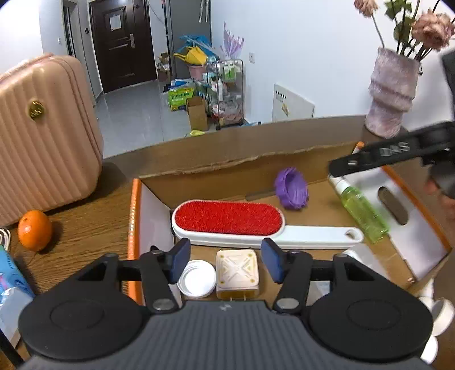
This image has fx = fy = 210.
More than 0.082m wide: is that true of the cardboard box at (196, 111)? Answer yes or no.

Yes

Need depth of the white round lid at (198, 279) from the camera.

0.197m

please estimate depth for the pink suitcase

0.209m

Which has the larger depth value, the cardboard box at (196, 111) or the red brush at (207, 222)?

The cardboard box

